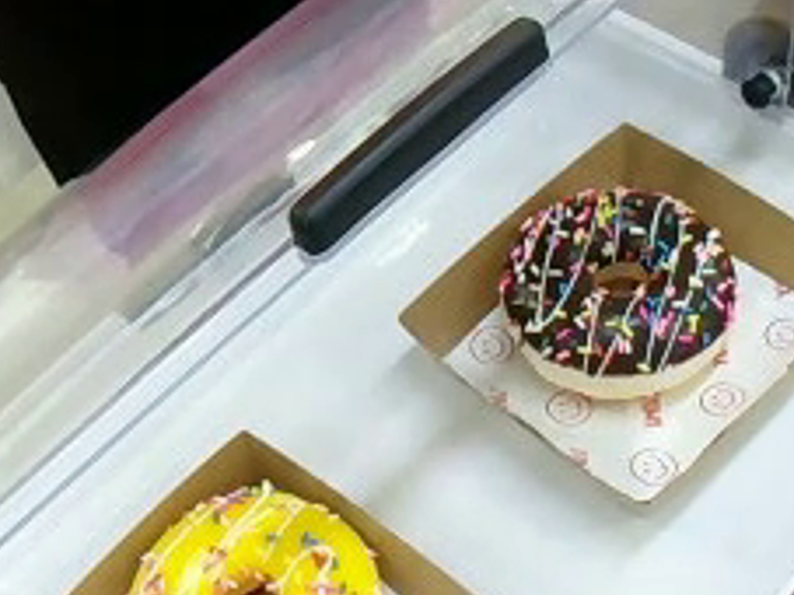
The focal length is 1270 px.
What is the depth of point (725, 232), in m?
0.528
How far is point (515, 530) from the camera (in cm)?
47.5
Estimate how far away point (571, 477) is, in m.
0.485
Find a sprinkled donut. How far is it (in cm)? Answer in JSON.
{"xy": [613, 278], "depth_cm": 48.7}
